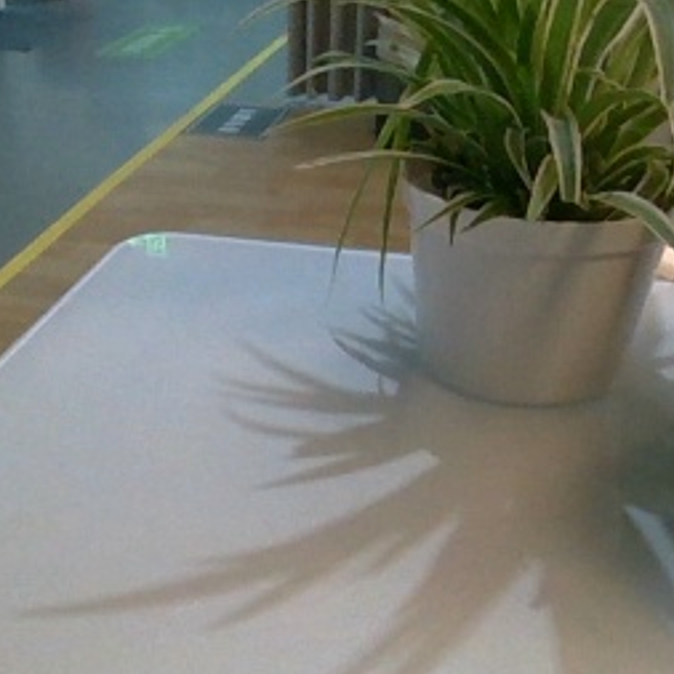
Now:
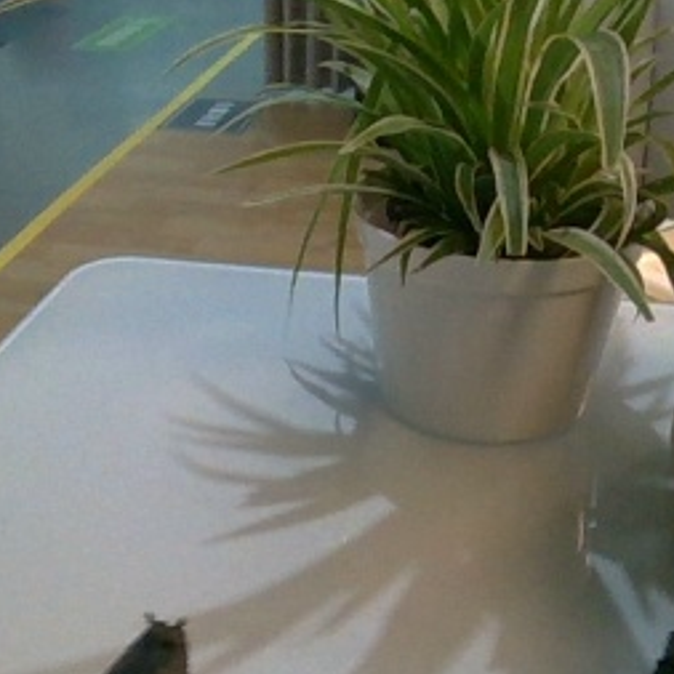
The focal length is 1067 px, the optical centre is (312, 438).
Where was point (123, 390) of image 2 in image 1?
[172, 352]
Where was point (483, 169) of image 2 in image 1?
[531, 132]
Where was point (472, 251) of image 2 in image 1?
[520, 212]
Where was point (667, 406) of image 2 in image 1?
out of view
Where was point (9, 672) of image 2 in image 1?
[72, 601]
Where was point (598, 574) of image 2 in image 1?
[636, 524]
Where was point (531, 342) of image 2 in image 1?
[572, 304]
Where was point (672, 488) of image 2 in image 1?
out of view
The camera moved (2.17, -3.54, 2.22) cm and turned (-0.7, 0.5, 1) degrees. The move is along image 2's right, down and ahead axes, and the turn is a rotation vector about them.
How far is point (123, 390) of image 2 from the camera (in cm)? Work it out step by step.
In image 1: (172, 352)
Lens distortion: small
Corrected for the turn = (172, 352) rotated by (0.7, -0.5, -1) degrees = (161, 341)
Disparity in y = 341 − 390 = -49 px
Pixels from centre = 341 − 438 = -97 px
Depth = (focal length × move down − pixels from centre × move ahead) ÷ disparity = (1067 × (-3.54) − (-97) × 2.22) ÷ (-49) = (-3777.18 − (-215.34)) ÷ (-49) = -3561.84 ÷ (-49) = 72.7 cm
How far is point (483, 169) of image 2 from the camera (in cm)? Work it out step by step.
In image 1: (531, 132)
Lens distortion: small
Corrected for the turn = (531, 132) rotated by (0.7, -0.5, -1) degrees = (517, 115)
Disparity in y = 115 − 169 = -54 px
Pixels from centre = 115 − 438 = -323 px
Depth = (focal length × move down − pixels from centre × move ahead) ÷ disparity = (1067 × (-3.54) − (-323) × 2.22) ÷ (-54) = (-3777.18 − (-717.06)) ÷ (-54) = -3060.12 ÷ (-54) = 56.7 cm
